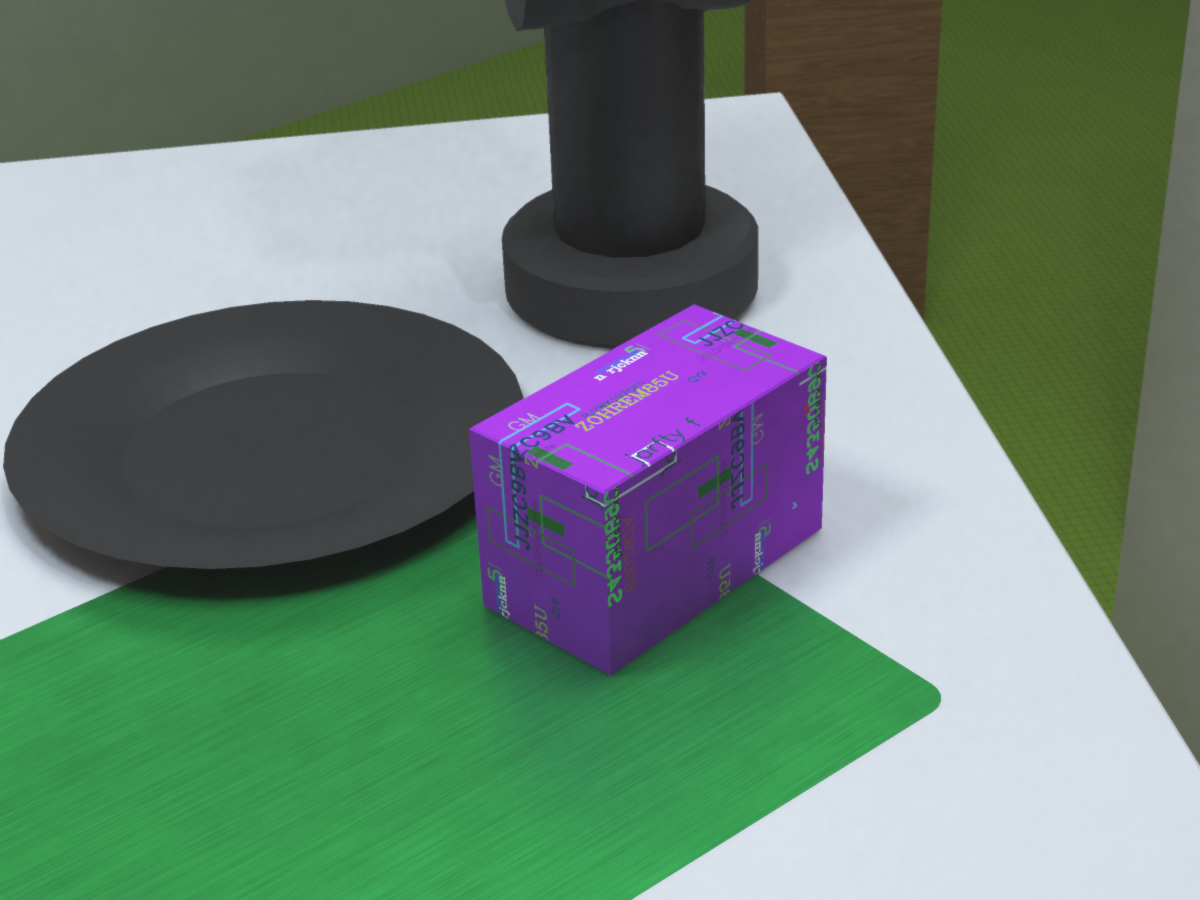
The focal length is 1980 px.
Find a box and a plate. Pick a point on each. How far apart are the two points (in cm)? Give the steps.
Box: at (649, 484), depth ≈ 66.6 cm
Plate: at (257, 434), depth ≈ 82.9 cm
Offset in the image plane ≈ 16.1 cm
Depth offset = 82.9 - 66.6 = 16.3 cm
Straight-line distance = √(offset in the image plane² + depth offset²) = √(16.1² + 16.3²) = 22.9 cm
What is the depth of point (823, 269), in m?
0.950
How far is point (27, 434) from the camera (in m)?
0.813
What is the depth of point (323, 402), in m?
0.849
